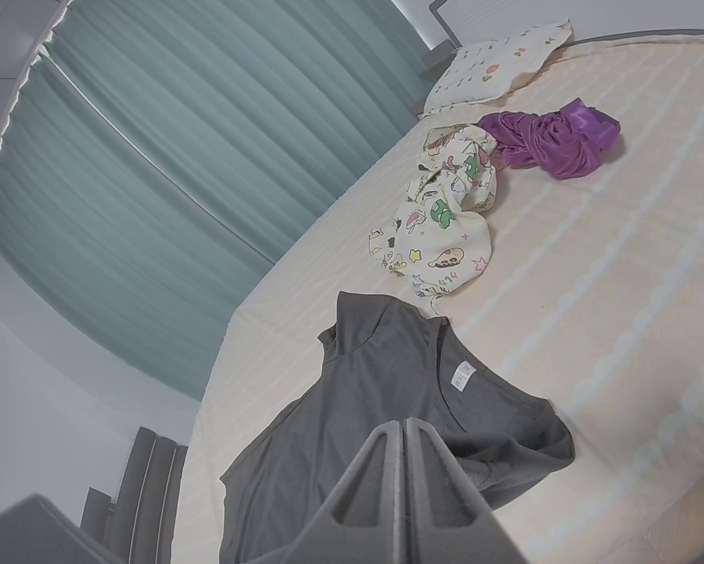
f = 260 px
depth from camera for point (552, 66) Roughly 56.0cm.
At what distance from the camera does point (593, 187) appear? Looks like 25.9cm.
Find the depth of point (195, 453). 76.3cm or so.
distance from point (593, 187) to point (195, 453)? It comes to 124.2cm.
